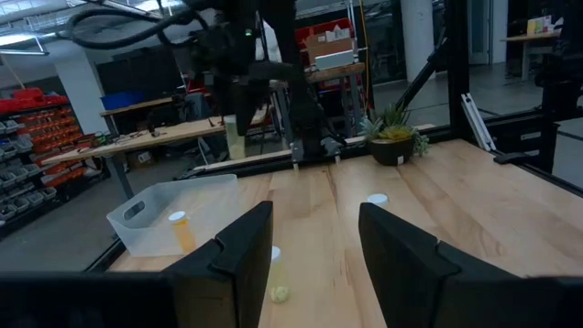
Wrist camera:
### please estimate depth for the spot at 38,215
Reply in plain English.
The spot at 38,215 sits 147 inches from the camera.

### Range to the spot at 285,58? Reply in plain English.
In camera coordinates, the spot at 285,58 has a depth of 26 inches.

### Let me know whether the spot at 522,273 is farther from the camera than 23 inches. (Y/N)
N

